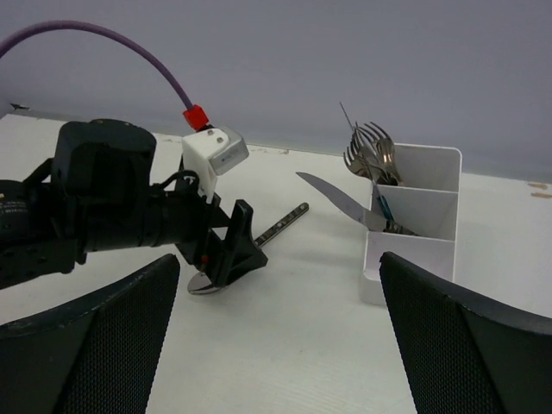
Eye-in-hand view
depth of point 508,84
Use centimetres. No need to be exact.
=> around 46 centimetres
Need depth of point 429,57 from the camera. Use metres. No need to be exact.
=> around 0.46 metres
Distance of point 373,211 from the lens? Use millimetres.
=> around 382 millimetres
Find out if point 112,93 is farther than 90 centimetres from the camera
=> no
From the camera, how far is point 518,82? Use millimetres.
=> around 452 millimetres
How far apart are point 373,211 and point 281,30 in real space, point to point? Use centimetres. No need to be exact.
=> around 30 centimetres
